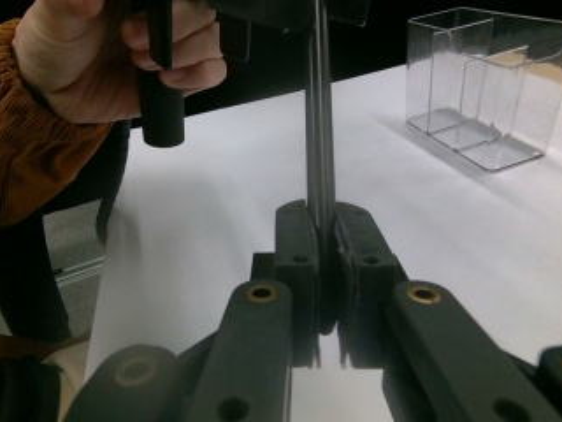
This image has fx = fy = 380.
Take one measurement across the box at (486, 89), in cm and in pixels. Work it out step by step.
Real size: about 13.2 cm
Edge pixels: (405, 78), (560, 100)
Size in the image = sqrt((560 - 405)^2 + (100 - 78)^2) = 157 px
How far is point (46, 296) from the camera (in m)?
0.452
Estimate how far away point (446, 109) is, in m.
0.330
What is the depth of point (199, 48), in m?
0.211
